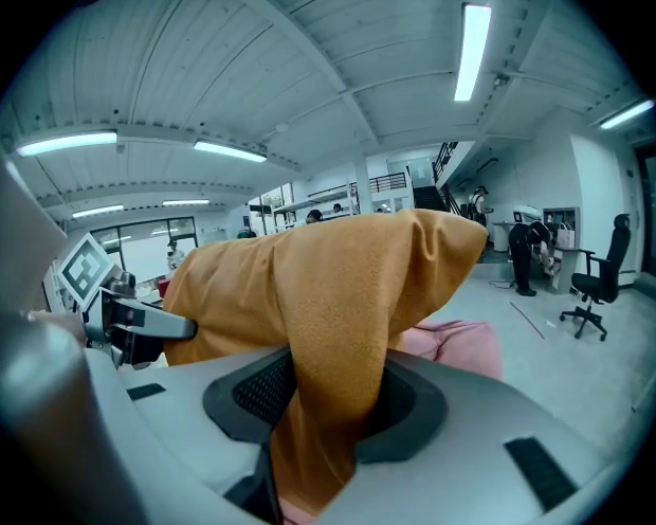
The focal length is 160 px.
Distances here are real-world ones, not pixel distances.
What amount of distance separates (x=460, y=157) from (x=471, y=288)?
315.0 cm

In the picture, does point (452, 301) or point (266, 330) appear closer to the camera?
point (266, 330)

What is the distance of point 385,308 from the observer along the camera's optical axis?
87mm

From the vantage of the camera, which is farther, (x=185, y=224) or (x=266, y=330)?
(x=185, y=224)

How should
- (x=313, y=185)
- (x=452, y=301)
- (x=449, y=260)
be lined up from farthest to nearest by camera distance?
(x=313, y=185)
(x=452, y=301)
(x=449, y=260)

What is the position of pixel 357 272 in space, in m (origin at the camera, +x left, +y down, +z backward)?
(-0.017, 0.006, -0.094)

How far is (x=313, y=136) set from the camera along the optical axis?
7.675 ft

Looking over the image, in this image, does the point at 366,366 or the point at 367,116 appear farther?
the point at 367,116

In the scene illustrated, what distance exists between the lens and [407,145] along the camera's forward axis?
2.371m

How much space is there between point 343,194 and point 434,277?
3036 mm

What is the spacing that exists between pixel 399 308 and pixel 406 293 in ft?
0.039

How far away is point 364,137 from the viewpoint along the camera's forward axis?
2499 mm

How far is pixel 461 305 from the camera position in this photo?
5.609 ft

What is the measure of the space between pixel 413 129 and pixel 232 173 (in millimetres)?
3773

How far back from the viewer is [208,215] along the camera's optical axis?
455.2 cm

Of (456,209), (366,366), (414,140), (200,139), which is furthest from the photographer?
(456,209)

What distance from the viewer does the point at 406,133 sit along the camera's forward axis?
2.280 meters

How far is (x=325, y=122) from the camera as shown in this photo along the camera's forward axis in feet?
6.551

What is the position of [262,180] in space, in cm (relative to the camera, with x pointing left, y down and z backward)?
(173.0, -218.7, -381.5)

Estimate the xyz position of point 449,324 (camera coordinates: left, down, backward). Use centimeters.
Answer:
(-27.3, 13.9, -29.5)

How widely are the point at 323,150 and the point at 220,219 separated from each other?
13.780ft

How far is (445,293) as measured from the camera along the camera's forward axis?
0.104 m

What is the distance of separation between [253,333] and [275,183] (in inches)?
177.06
